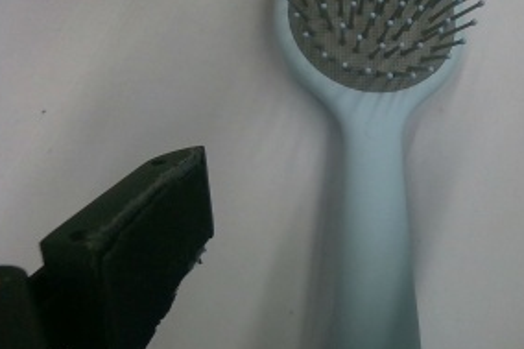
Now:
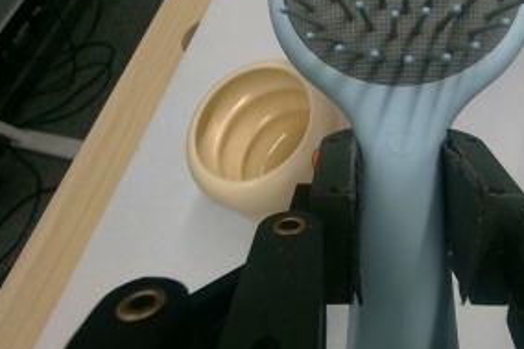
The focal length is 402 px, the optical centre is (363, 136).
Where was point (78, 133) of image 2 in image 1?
out of view
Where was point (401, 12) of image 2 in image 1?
moved
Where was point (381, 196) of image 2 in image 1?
moved
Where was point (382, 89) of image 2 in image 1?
moved
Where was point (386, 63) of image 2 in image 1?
moved
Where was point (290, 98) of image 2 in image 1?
out of view
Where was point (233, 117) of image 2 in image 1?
out of view
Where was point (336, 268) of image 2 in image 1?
on the gripper
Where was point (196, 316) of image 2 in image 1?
on the gripper
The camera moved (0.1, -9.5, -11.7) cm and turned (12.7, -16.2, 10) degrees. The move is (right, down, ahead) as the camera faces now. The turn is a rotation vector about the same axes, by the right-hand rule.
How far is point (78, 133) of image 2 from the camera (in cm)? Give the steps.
In image 1: out of view, so can't triangulate
Depth ≈ 139.2 cm
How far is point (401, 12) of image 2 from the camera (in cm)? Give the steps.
In image 1: it moved, so can't triangulate
Depth ≈ 9.1 cm
